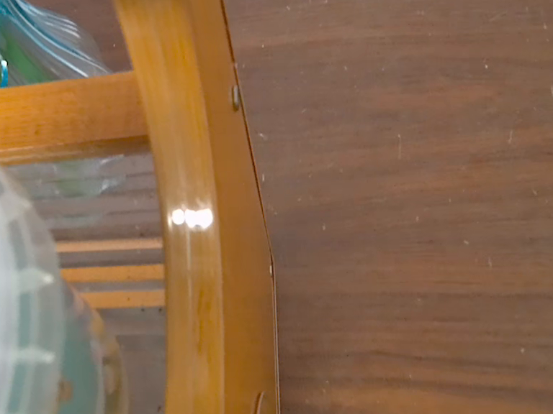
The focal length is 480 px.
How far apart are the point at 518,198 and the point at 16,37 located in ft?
0.859

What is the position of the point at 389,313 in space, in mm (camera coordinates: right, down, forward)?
(54, 51, 254)

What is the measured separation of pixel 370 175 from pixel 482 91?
0.263ft

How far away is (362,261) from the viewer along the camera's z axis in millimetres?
266

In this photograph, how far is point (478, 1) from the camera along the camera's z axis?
0.333 meters

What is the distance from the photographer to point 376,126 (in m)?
0.299

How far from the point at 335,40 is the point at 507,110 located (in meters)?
0.107

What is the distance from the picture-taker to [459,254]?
0.265 meters

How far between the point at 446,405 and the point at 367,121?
14.9 cm

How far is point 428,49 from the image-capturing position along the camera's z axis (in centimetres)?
31.9

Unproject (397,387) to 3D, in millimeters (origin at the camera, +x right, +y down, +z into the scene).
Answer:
(55, 81, 240)

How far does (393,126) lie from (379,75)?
0.116 ft

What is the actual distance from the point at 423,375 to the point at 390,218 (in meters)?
0.077

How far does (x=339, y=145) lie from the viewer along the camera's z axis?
0.295 m

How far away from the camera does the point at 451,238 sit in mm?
269

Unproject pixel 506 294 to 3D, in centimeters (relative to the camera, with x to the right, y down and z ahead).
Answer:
(10.8, 4.1, 25.6)

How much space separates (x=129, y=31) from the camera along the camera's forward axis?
0.067 metres

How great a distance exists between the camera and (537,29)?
1.052ft
